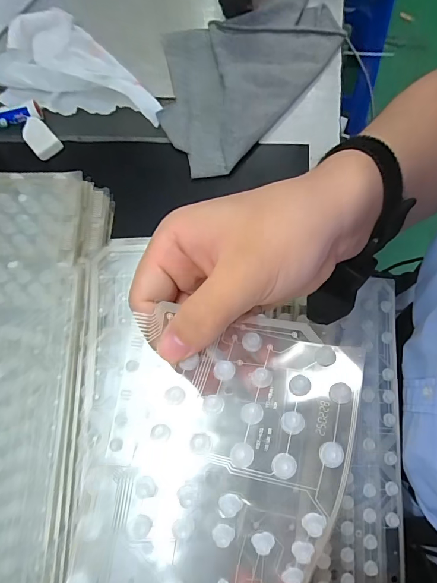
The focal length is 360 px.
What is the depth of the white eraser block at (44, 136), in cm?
33.6
